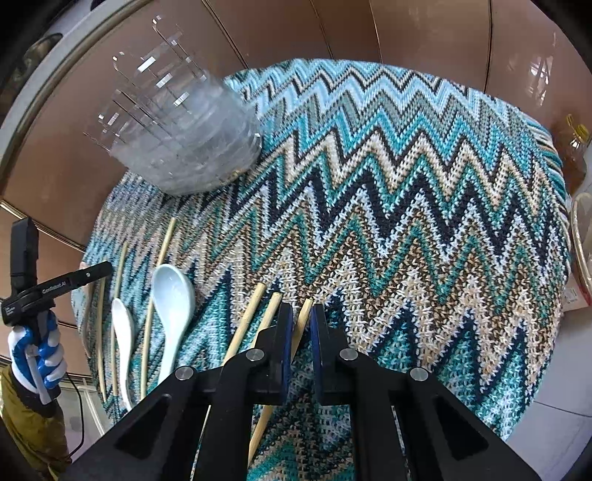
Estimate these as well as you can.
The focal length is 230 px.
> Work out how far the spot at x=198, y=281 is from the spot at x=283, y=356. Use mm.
122 mm
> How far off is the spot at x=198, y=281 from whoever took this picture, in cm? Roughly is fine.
17 cm
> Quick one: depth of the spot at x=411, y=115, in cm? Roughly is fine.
16 cm
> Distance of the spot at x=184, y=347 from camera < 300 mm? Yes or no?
yes
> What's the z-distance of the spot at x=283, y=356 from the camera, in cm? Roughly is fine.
8 cm
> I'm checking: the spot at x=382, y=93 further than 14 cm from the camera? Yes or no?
yes
